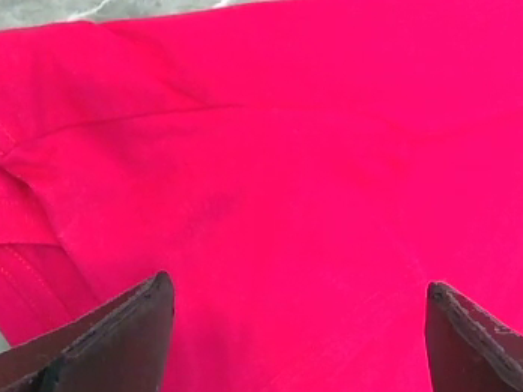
### What's the remaining forward stroke to the cloth at [519, 135], in cm?
22.9

### The gripper must shift which way to line up with the cloth at [519, 135], left or right?
right

